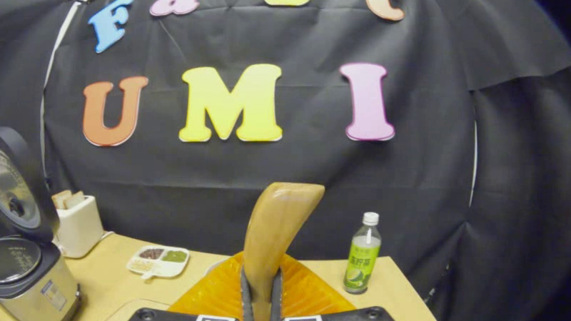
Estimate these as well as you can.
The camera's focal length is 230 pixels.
Q1. From where the camera sits, does the spot at (438, 118) lie nearer than the spot at (393, 276)? Write 1 for yes and 0 for no.
A1. 0

Q2. Less than 30 centimetres between the lens and the spot at (88, 67)? Write 1 for yes and 0 for no.
A2. 0

Q3. Would you say the spot at (369, 266) is behind the spot at (373, 43), depth-wise, from the camera's view? Write 1 for yes and 0 for no.
A3. 0

Q4. Work out how far the spot at (322, 91) is from the camera's viewpoint. No need to be exact. Spell it out.
A4. Seventy-seven centimetres.

Q5. What distance separates the spot at (138, 307) from the camera? No need to be exact. Spell it out.
A5. Thirty centimetres.

